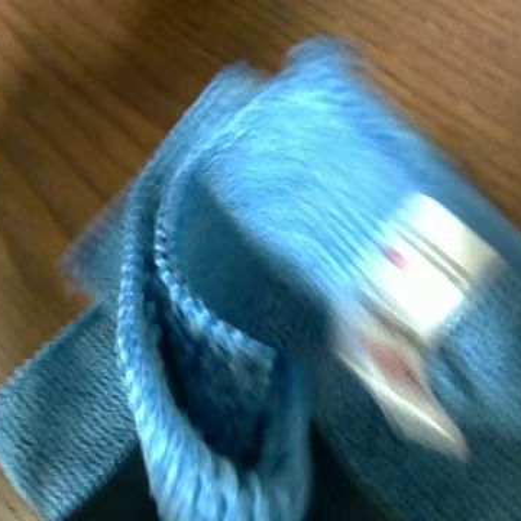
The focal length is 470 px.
Looking down the gripper's axis, the fingertips are behind the blue cloth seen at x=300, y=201 by 58 millimetres.
To line the gripper up with the blue cloth in its own frame, it must move 30 millimetres up.
Horizontally, the blue cloth is offset from the gripper to the right.
